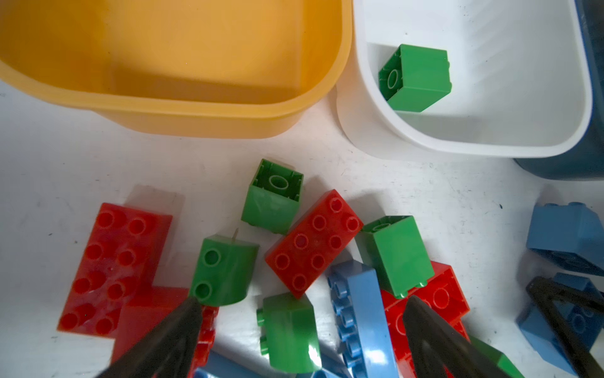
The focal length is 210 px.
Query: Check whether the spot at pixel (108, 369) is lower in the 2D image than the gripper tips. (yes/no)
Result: Yes.
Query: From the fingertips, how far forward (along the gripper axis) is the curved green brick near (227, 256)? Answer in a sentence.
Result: The approach depth from the fingertips to the curved green brick near (227, 256) is about 2.8 cm.
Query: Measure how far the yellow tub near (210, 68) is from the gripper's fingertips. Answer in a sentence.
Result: The yellow tub near (210, 68) sits 15.9 cm from the gripper's fingertips.
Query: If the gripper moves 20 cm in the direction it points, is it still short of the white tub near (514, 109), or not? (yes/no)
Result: no
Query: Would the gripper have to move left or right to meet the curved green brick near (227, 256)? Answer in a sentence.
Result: Relative to the gripper, the curved green brick near (227, 256) is on the left.
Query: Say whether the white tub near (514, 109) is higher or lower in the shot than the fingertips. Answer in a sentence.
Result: In the shot, the white tub near (514, 109) appears higher than the fingertips.
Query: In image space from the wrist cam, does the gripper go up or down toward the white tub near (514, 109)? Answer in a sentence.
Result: For the jaws to point directly at the white tub near (514, 109), the camera frame direction is up.
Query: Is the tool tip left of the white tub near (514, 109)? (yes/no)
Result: yes
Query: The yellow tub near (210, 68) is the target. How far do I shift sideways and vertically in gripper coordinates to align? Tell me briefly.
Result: Move the gripper 6.4 cm left and 8.9 cm up.
